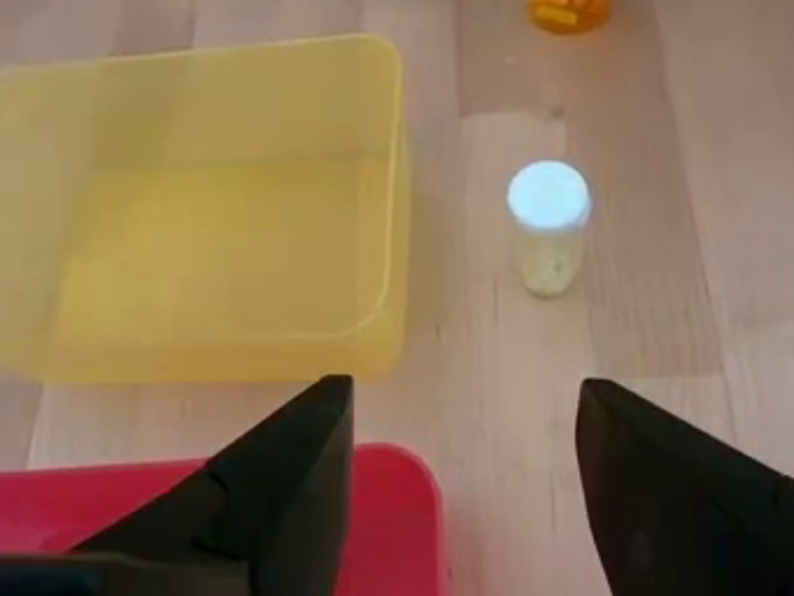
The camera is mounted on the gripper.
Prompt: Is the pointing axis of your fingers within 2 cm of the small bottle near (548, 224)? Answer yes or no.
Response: No.

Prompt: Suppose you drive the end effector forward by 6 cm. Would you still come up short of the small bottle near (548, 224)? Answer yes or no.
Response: Yes.

